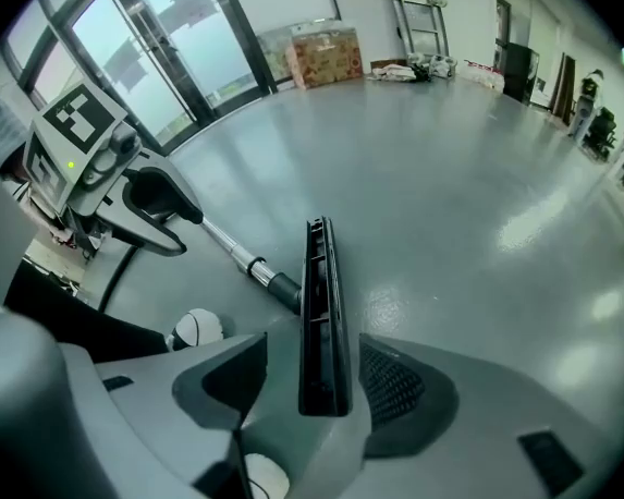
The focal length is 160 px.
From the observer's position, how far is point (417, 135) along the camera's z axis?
1.336 ft

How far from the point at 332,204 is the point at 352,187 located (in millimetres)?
63

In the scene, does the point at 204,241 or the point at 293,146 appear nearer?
the point at 204,241

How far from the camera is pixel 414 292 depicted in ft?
0.70

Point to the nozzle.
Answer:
[322,311]

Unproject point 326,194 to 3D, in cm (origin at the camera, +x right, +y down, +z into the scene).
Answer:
(3.2, -12.5, 36.2)

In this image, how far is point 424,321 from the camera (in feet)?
0.63

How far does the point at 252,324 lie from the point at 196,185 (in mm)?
682

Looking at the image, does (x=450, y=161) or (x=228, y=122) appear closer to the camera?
(x=450, y=161)

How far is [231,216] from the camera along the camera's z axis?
419 mm

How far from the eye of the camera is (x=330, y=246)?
17.5 cm

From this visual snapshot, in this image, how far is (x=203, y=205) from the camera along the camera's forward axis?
0.50 m

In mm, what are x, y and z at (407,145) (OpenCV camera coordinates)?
(274, -301, 391)

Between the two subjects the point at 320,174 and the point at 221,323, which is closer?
the point at 221,323

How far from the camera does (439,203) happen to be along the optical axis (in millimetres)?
276

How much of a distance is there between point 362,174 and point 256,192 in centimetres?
28.7

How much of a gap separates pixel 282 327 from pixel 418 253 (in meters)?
0.25

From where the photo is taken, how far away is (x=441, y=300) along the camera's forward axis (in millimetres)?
197
